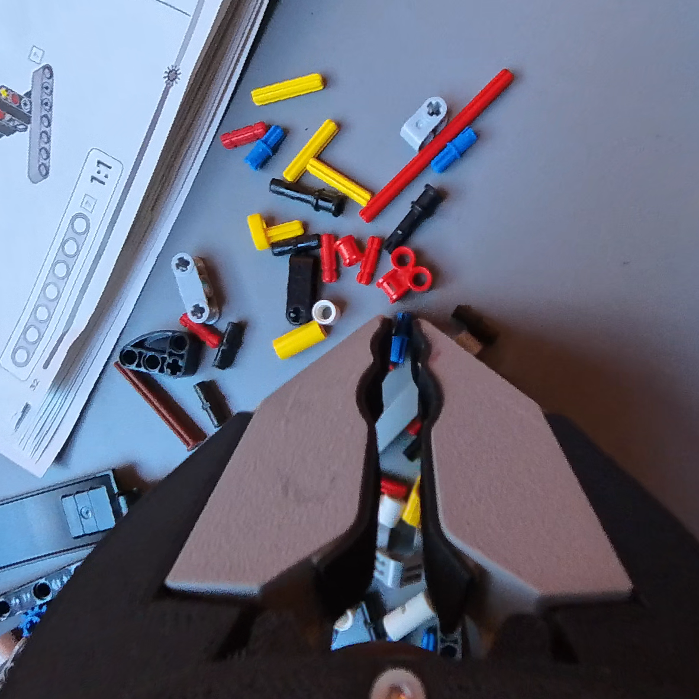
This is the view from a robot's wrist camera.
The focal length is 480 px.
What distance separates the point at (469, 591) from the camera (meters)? 0.067 meters
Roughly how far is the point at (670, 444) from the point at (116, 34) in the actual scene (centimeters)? 21.4 centimeters
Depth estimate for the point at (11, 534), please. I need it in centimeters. 17.9 centimeters
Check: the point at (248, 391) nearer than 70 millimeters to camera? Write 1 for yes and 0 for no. 0
